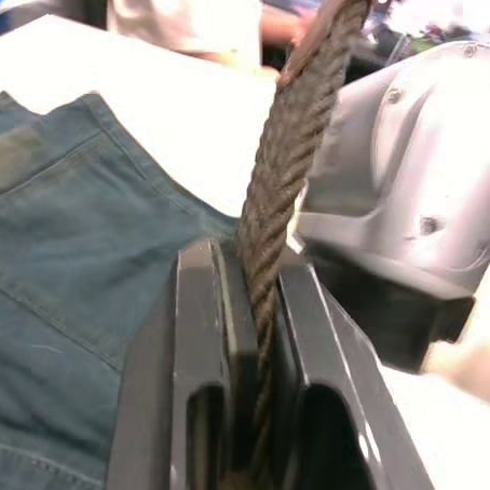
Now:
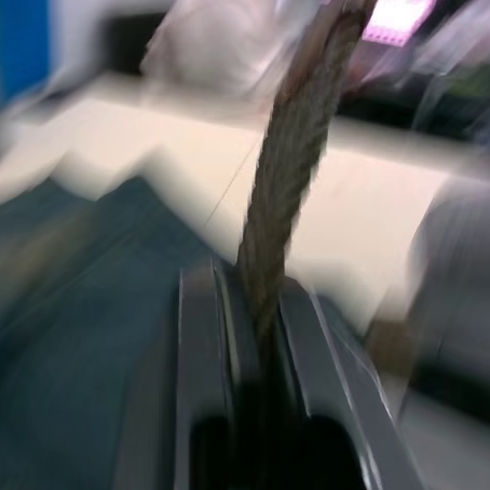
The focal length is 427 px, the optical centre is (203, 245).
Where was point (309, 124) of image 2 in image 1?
on the gripper
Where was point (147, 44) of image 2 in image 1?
out of view
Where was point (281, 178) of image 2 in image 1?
on the gripper
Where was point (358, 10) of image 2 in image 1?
on the gripper
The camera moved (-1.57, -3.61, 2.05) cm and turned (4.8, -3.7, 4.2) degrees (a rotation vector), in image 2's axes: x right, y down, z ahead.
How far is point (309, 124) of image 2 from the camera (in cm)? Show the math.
In image 1: it moves with the camera, so can't triangulate
Depth ≈ 6.2 cm
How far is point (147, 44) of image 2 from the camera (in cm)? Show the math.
In image 1: out of view, so can't triangulate
Depth ≈ 89.3 cm
